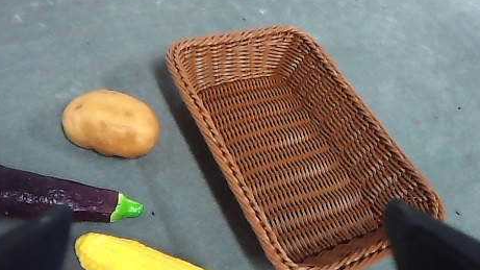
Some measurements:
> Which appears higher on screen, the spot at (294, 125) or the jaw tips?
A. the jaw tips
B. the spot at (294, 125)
B
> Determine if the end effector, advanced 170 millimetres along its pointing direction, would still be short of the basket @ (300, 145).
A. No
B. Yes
B
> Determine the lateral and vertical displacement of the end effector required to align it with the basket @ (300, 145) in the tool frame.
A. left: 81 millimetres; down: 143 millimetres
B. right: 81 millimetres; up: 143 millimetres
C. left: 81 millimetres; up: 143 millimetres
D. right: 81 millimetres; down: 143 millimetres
D
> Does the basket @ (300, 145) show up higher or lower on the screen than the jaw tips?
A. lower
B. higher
B
